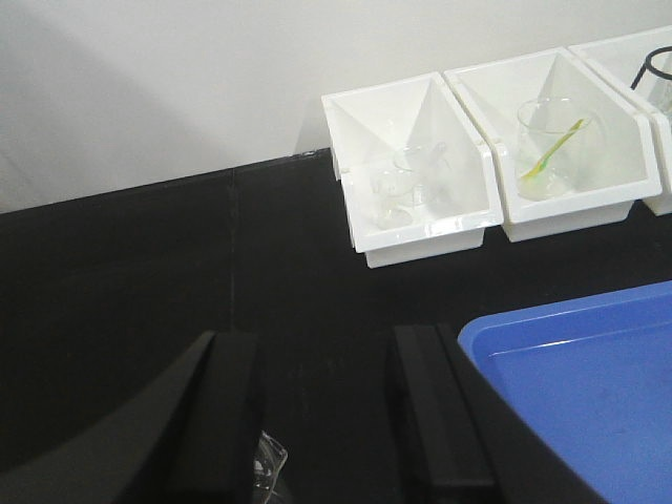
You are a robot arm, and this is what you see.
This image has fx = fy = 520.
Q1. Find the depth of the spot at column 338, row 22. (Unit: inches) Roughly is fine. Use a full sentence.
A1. The spot at column 338, row 22 has a depth from the camera of 26 inches.

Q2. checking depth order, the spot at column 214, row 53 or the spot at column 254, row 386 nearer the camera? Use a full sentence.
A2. The spot at column 214, row 53 and the spot at column 254, row 386 differ in depth, and the closer of them is the spot at column 254, row 386.

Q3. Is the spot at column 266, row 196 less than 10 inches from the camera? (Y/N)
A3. N.

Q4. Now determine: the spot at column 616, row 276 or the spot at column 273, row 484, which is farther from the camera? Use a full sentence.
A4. When the spot at column 616, row 276 and the spot at column 273, row 484 are compared by camera distance, the farther is the spot at column 616, row 276.

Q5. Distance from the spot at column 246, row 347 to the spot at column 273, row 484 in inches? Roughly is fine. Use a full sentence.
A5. The 3D distance between the spot at column 273, row 484 and the spot at column 246, row 347 comes to 11 inches.

